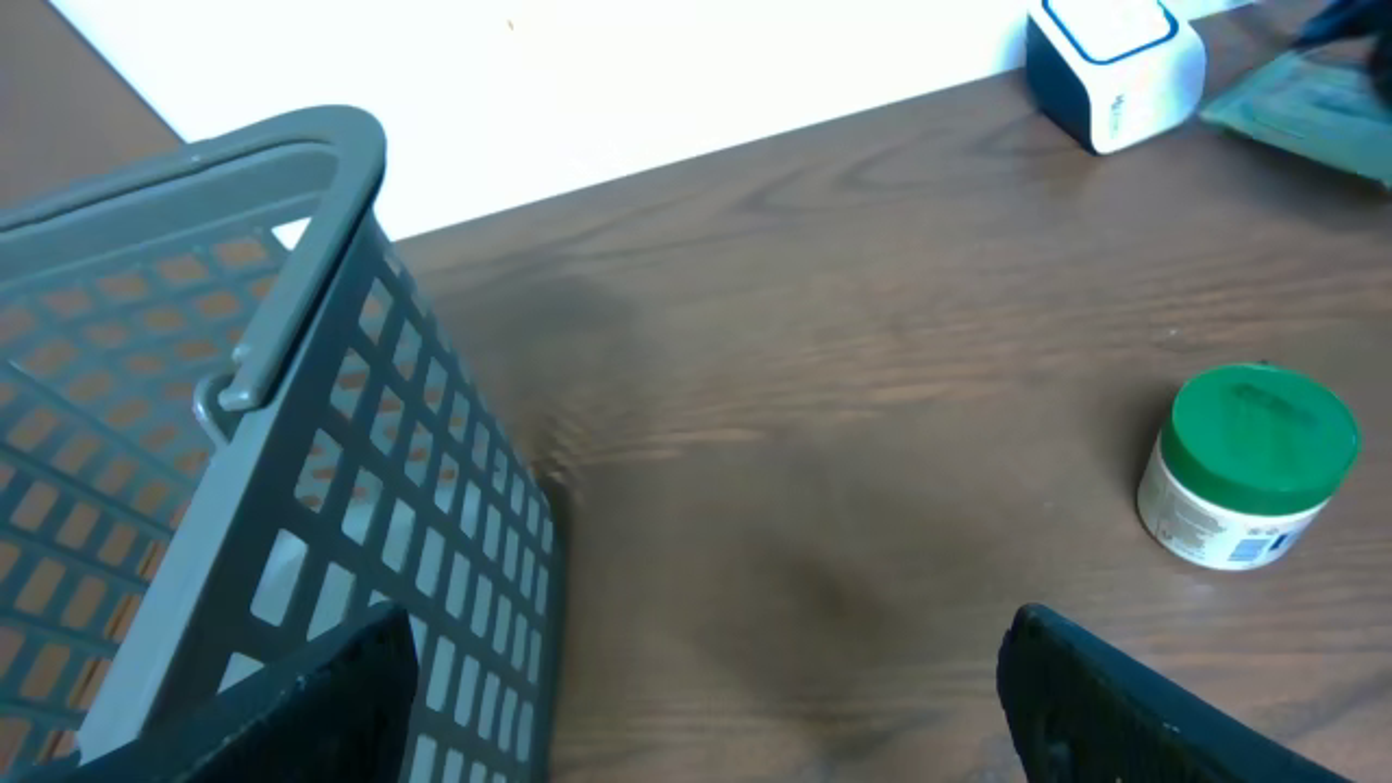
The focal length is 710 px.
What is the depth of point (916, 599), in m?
0.38
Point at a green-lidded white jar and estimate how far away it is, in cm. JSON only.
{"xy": [1253, 453], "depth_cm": 29.4}
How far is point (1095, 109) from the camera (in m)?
0.52
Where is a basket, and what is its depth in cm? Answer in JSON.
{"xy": [264, 470], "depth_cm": 18.2}
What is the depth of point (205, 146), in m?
0.31
